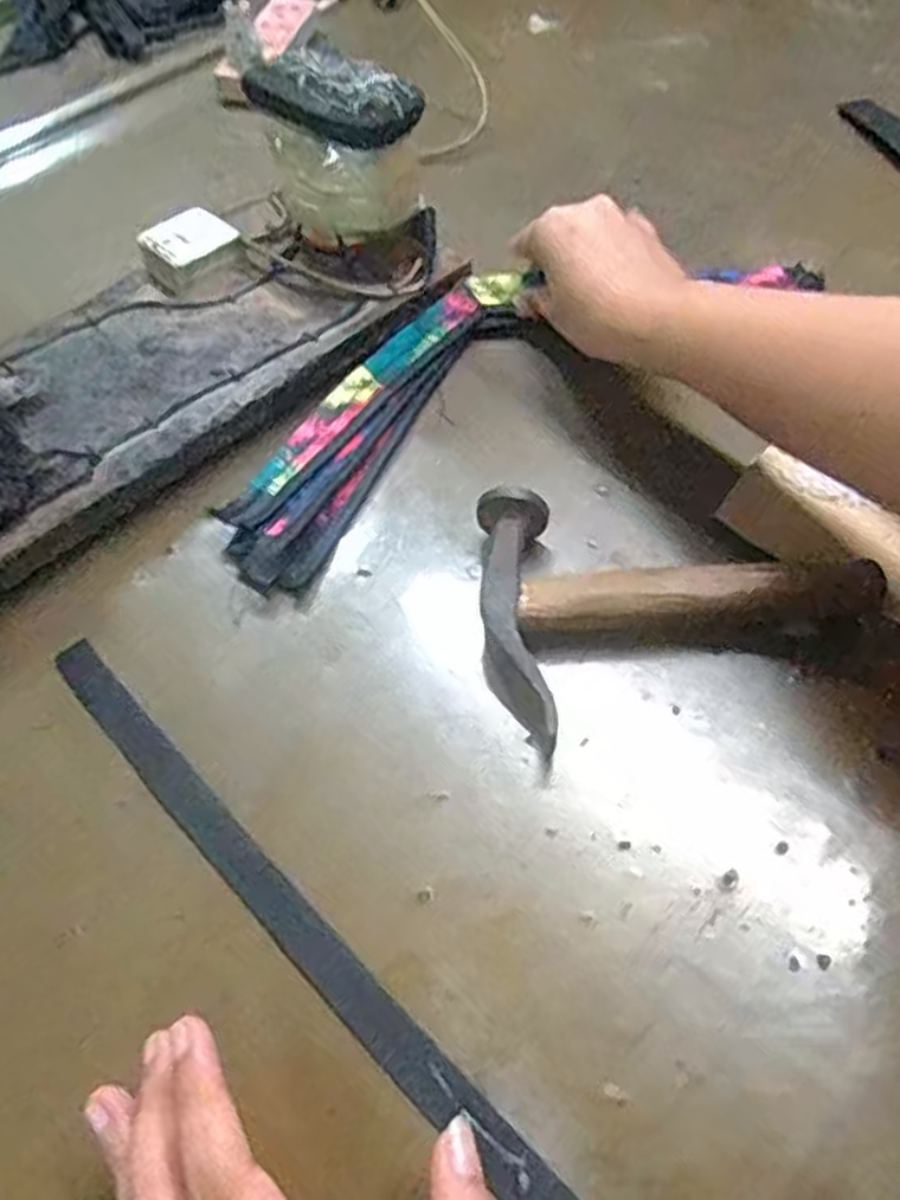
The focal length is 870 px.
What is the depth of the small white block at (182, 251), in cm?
51.3
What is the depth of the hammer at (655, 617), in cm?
37.7
